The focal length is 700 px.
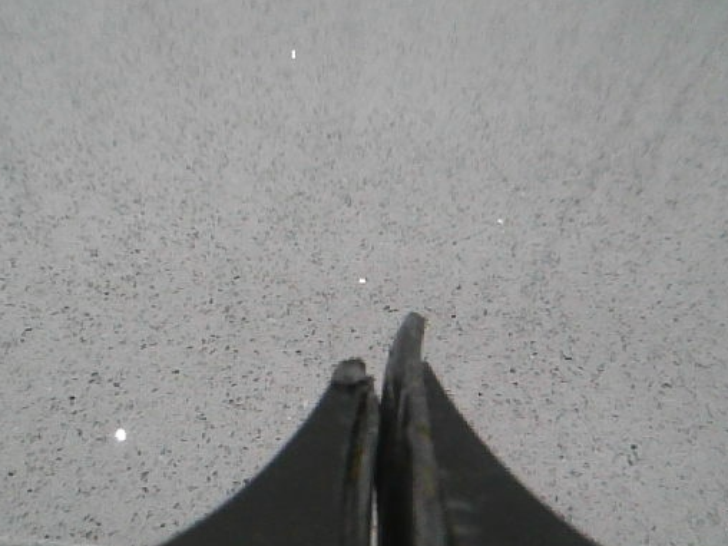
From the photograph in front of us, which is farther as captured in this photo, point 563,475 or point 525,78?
point 525,78

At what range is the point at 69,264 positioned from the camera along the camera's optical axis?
0.361m

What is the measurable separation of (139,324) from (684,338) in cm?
26.6

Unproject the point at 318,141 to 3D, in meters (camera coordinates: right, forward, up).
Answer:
(-0.029, 0.447, 0.084)

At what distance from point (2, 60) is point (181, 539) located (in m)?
0.504

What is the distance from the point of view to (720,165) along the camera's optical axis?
45.5 centimetres

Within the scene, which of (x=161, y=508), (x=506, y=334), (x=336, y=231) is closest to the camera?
(x=161, y=508)

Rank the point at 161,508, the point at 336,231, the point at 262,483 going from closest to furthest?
1. the point at 262,483
2. the point at 161,508
3. the point at 336,231

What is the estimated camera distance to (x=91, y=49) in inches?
19.78

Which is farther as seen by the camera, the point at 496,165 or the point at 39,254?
the point at 496,165

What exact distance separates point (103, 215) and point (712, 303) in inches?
12.96

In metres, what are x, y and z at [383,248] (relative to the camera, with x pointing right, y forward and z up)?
(0.011, 0.383, 0.013)

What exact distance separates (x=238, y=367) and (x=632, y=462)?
6.98 inches

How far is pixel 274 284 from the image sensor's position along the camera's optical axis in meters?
0.359

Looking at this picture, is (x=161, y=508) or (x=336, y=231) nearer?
(x=161, y=508)

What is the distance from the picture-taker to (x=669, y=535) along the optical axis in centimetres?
28.0

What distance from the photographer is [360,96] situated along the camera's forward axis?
485 millimetres

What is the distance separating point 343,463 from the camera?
0.085 meters

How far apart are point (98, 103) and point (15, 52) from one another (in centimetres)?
8.9

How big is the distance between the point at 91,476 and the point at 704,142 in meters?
0.423

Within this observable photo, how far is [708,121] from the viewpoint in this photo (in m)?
0.491

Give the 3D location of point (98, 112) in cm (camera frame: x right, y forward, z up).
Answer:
(-16.8, 45.2, 10.2)

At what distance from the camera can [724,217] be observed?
419 millimetres
